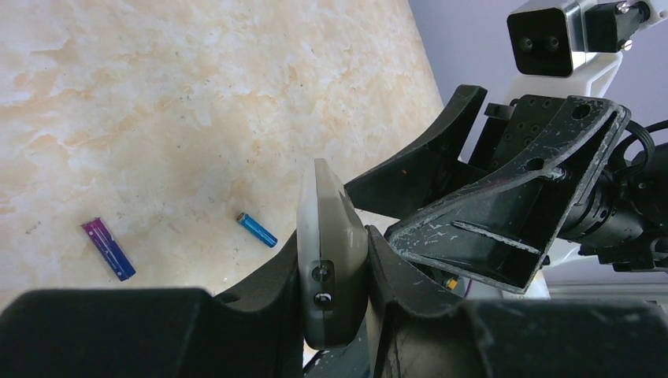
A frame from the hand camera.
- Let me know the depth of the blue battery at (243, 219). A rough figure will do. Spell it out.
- Twelve inches
